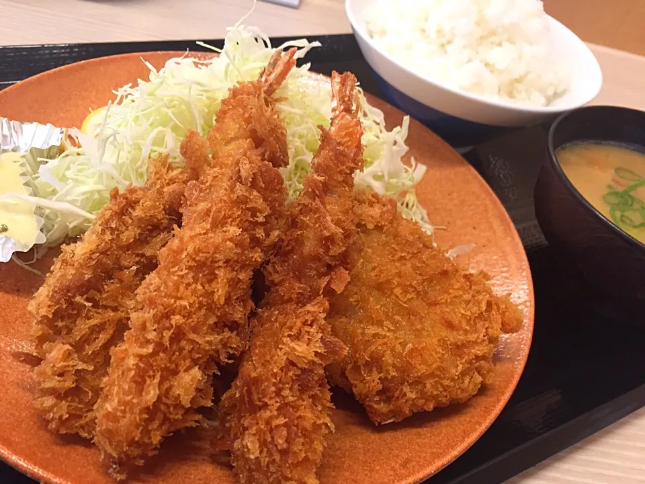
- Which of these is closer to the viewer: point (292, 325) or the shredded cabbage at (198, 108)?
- point (292, 325)
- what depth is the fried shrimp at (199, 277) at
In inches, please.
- about 9.8 inches
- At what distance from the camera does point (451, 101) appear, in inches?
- about 13.8 inches
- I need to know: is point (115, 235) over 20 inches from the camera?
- no
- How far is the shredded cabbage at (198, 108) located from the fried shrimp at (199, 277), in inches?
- about 4.1 inches
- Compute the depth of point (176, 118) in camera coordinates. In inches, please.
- about 12.7 inches
